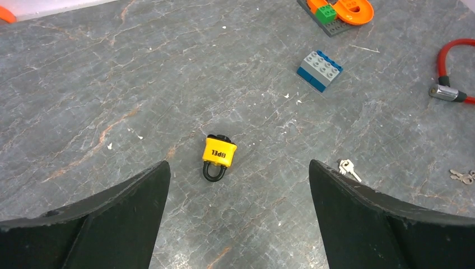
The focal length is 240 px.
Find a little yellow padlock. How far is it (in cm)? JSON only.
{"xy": [220, 148], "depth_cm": 36.8}
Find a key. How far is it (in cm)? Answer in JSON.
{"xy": [348, 165], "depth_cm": 40.6}
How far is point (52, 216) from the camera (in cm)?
7.5
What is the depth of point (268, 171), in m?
0.391
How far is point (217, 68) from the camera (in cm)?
46.3
